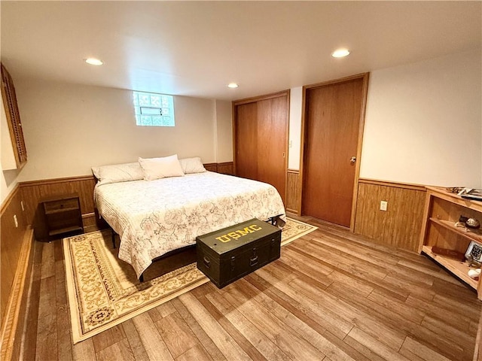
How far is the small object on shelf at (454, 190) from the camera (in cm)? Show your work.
Endpoints: (445, 188), (465, 188)
True size ≈ 18.2 cm
Size in the image = 465 - 445 = 20 px
Focal length ≈ 220 px
Distance = focal length × true size / size in the image = 220 × 18.2 / 20 = 200.2 cm
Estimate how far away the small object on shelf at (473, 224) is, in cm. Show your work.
Endpoints: (465, 223), (479, 223)
True size ≈ 12.8 cm
Size in the image = 479 - 465 = 14 px
Distance = focal length × true size / size in the image = 220 × 12.8 / 14 = 201.1 cm
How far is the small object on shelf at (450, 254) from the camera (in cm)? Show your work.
Endpoints: (431, 249), (464, 257)
True size ≈ 34.0 cm
Size in the image = √((464 - 431)² + (257 - 249)²) = 34 px
Distance = focal length × true size / size in the image = 220 × 34.0 / 34 = 220.0 cm
